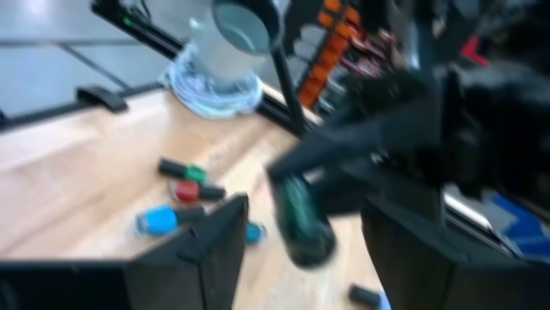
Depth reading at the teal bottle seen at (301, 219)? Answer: 0.10 meters
